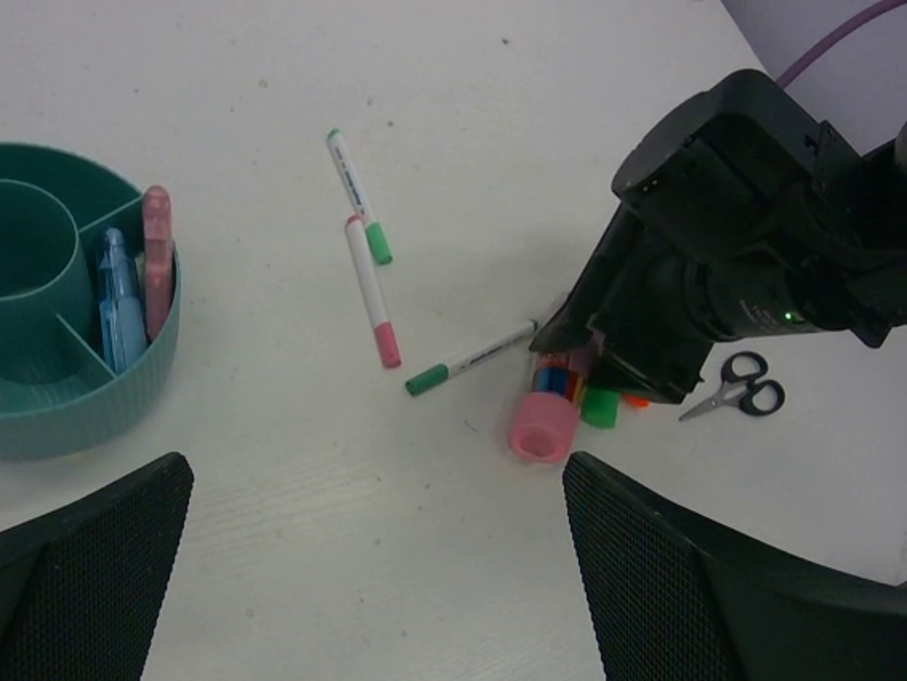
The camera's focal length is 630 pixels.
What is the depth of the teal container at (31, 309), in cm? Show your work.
Physical size: about 15.8 cm
Edges: (31, 146), (31, 457)
Size in the image = 457 - 146 = 311 px
Distance from the camera = focal length * physical size / size in the image = 630 * 15.8 / 311 = 32.0 cm
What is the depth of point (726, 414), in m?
0.52
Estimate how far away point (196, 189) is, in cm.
44.5
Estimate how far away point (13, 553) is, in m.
0.09
